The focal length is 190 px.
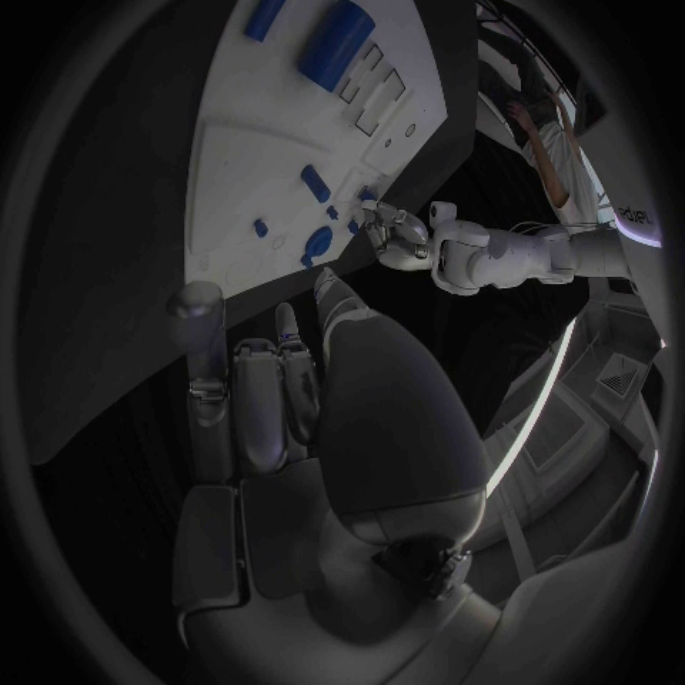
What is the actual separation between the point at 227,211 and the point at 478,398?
3.953ft

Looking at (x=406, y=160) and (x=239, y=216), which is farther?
(x=406, y=160)

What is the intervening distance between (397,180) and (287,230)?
27.6cm

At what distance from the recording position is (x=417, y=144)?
268mm

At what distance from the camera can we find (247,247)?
0.229 m

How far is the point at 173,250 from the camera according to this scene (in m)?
0.149

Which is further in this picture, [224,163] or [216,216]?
[216,216]

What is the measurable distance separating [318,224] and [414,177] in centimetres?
29.2

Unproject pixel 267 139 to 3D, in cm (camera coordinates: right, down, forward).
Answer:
(-5.8, -13.6, 12.0)

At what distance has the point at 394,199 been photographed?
0.431 metres

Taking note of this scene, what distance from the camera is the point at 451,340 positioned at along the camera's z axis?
862mm

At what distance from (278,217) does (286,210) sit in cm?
1.1

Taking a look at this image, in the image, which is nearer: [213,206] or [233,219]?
[213,206]

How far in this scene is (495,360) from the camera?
34.34 inches

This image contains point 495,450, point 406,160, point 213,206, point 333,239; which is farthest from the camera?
point 495,450

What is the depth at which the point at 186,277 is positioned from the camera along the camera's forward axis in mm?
182

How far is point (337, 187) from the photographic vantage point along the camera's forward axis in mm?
257

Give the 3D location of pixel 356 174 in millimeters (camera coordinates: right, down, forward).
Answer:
(29, -202, 248)

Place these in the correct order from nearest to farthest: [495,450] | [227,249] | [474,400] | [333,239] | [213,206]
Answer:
[213,206] → [227,249] → [333,239] → [474,400] → [495,450]

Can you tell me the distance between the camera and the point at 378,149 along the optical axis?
221 mm

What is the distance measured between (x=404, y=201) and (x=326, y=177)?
1.219ft

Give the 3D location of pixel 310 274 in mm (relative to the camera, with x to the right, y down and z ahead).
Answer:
(-67, -136, 471)

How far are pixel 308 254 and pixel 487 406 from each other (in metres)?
1.155
